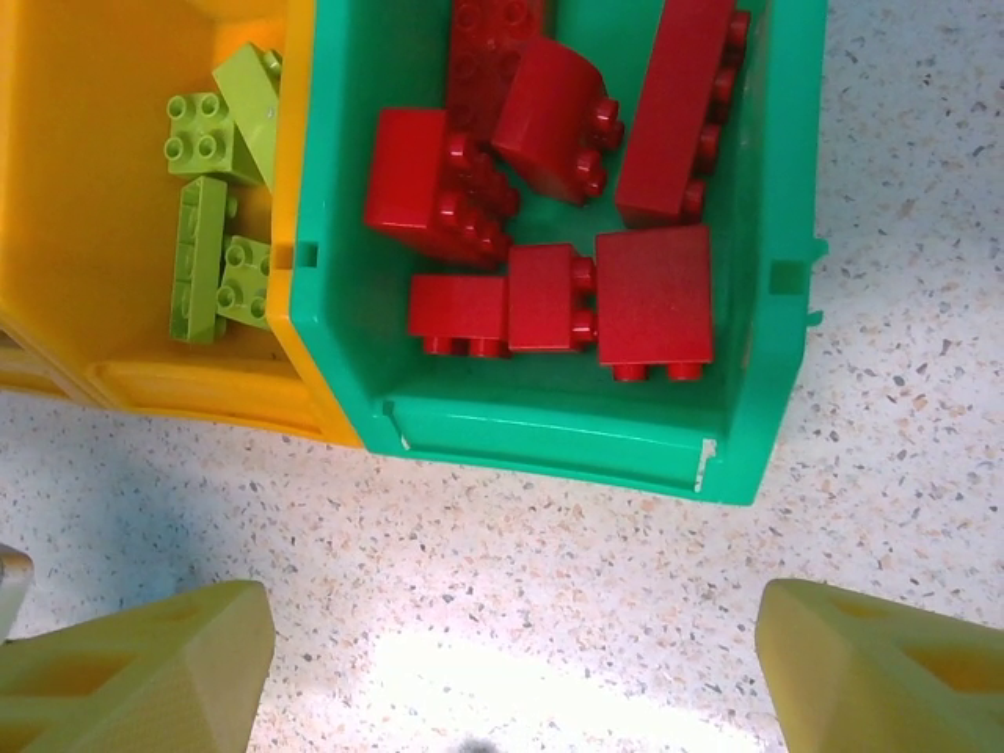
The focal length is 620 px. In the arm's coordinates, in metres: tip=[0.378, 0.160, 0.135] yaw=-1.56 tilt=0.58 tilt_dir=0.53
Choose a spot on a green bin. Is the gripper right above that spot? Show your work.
Green bin: at (549, 441)
Where the gripper would land: (624, 496)
Error right in the image ~ -0.015 m
Error up in the image ~ 0.021 m
Image right, in the arm's axes = (cos(yaw), sin(yaw)) = (cos(-1.56), sin(-1.56)) = (0.011, -1.000)
Image up, in the arm's axes = (-sin(yaw), cos(yaw)) = (1.000, 0.011)
Move = error right * image right + error up * image up = -0.015 * (0.011, -1.000) + 0.021 * (1.000, 0.011) = (0.021, 0.015) m
Goal = tip + move = (0.378, 0.160) + (0.021, 0.015) = (0.399, 0.175) m
Length of the move = sqrt(0.021**2 + 0.015**2) = 0.026 m
Lined up (within 0.02 m)? 0.026 >= 0.02, so no
